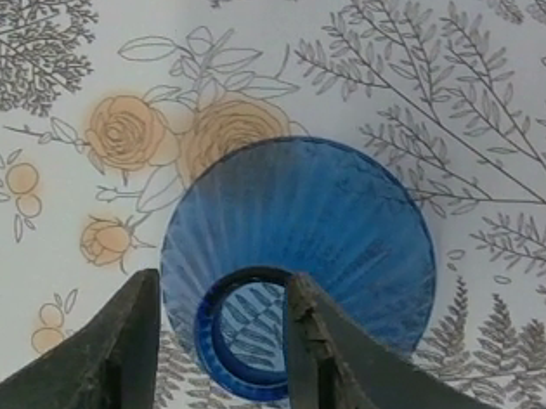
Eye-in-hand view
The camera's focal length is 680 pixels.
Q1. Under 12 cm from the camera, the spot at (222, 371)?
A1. no

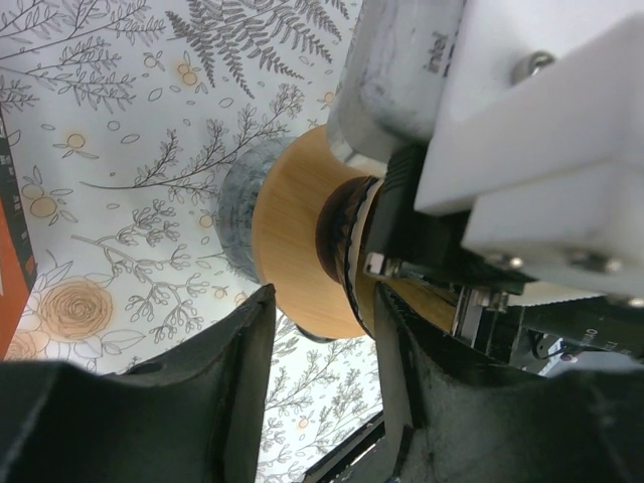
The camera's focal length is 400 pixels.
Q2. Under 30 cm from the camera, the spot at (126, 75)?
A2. yes

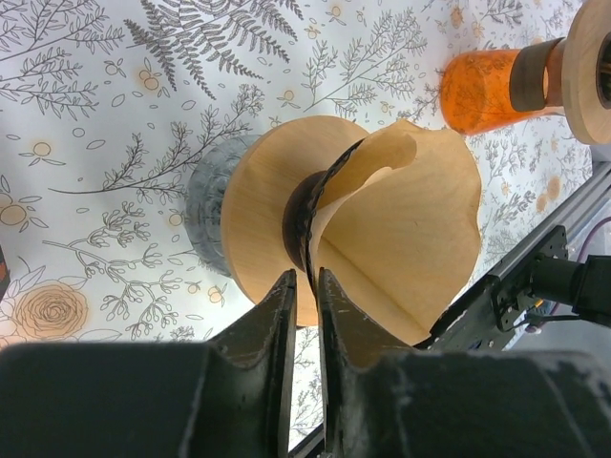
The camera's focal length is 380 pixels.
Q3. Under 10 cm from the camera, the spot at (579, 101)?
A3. no

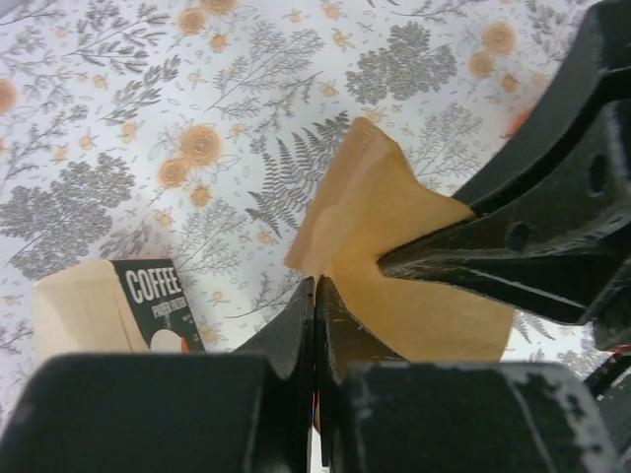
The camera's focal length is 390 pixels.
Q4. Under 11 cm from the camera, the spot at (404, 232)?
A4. no

